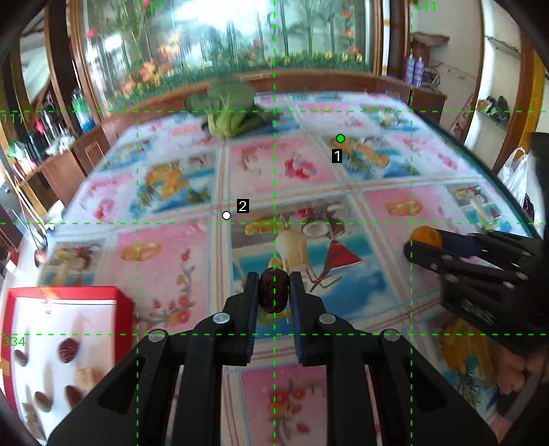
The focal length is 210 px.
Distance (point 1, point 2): 9 inches.
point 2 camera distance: 8 inches.
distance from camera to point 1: 12 inches.
